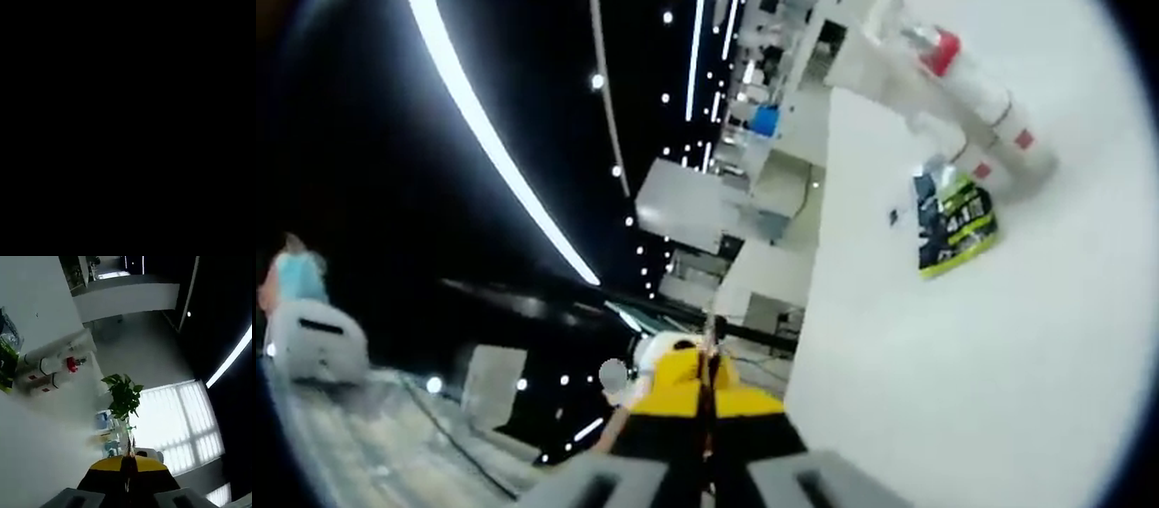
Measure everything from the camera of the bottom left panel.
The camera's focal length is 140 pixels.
Which is farther away in this picture, the surface at column 135, row 365 or the red valve at column 71, row 364? Answer: The surface at column 135, row 365.
What's the distance to the leafy plant at column 123, row 394 from the camera position? No need to be exact. Answer: 1.0 metres.
The surface at column 150, row 387 is how far from the camera? No need to be exact. Answer: 2.6 metres.
Roughly how far is the surface at column 142, row 296 from the red valve at column 71, row 364 in the actual scene? No need to be exact. Answer: 2.7 metres.
Find the distance between the surface at column 213, row 431 and the camera. No need to be exact. Answer: 2.2 metres.
Is the surface at column 44, row 337 further away from the camera than the surface at column 164, row 392? Answer: No.
Tell which is farther away: the surface at column 143, row 466 or the surface at column 142, row 296. Answer: The surface at column 142, row 296.
